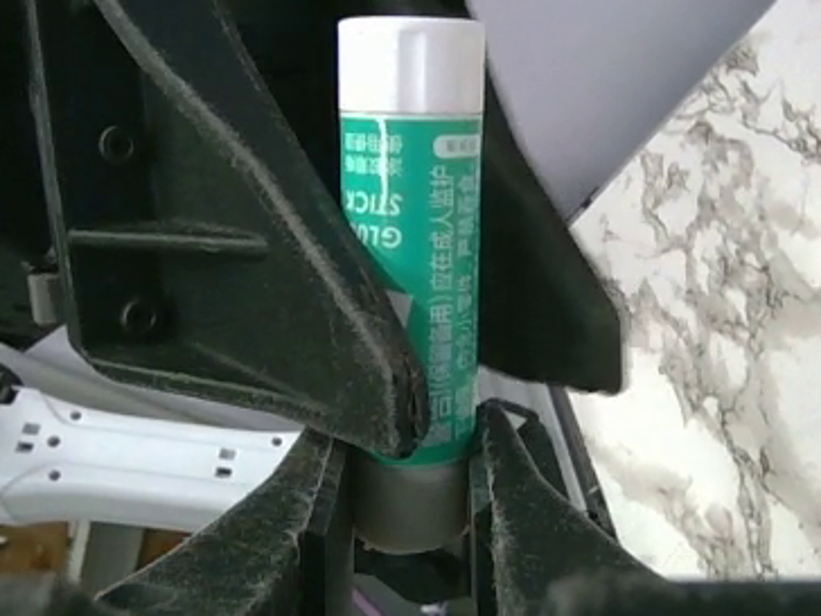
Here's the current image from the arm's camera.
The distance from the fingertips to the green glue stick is 2.5 inches.
